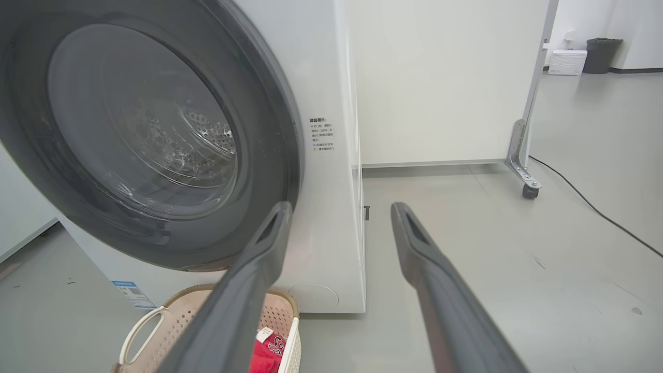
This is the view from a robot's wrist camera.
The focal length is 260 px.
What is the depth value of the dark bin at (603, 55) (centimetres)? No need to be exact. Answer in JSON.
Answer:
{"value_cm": 217}
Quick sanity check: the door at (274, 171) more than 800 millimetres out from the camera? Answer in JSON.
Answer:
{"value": false}
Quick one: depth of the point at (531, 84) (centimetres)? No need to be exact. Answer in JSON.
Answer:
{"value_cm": 79}
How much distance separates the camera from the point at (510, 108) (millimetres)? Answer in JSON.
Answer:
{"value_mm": 828}
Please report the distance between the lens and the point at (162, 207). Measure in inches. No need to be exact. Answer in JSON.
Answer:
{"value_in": 17}
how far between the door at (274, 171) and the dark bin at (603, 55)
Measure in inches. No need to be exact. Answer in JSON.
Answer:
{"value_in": 136}
